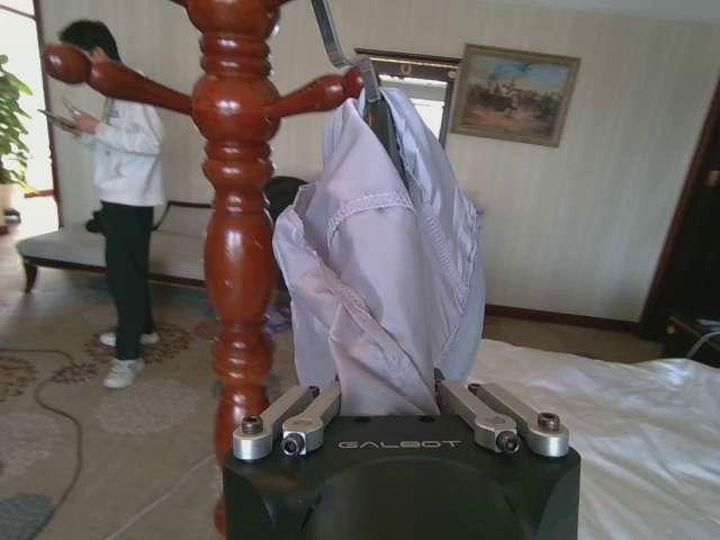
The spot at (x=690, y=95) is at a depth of 3.14 metres.
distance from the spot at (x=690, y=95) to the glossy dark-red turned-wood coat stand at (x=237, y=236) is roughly 3.86 metres
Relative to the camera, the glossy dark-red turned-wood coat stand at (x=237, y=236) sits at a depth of 0.45 metres.
